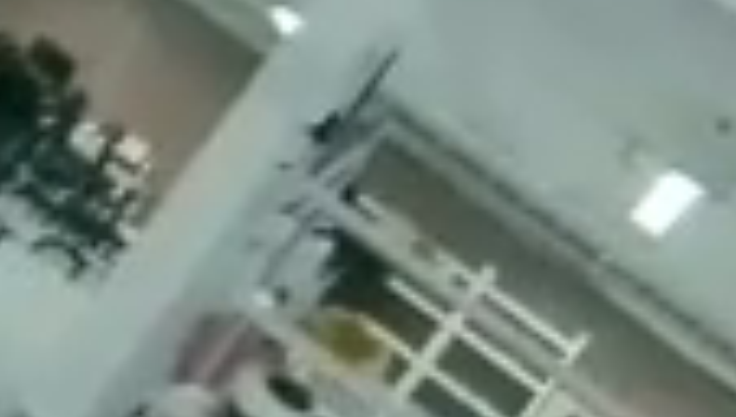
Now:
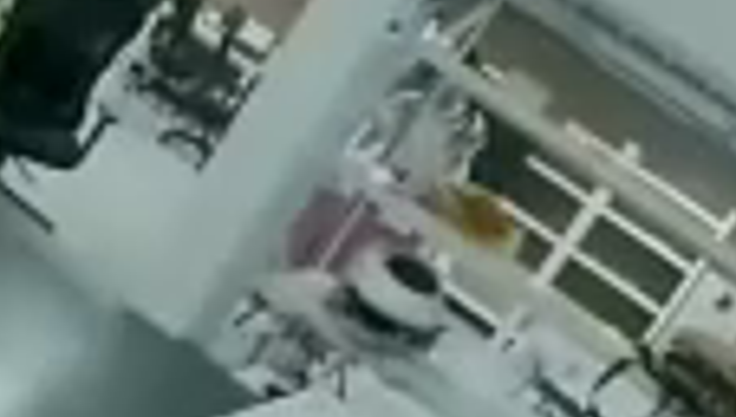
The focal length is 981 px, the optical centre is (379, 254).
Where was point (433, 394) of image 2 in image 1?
out of view
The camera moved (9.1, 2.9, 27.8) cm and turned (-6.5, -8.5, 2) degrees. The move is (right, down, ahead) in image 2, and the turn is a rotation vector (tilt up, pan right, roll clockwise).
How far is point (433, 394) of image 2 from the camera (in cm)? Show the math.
Same point in image 1: out of view, so can't triangulate
Estimated depth ≈ 283.5 cm
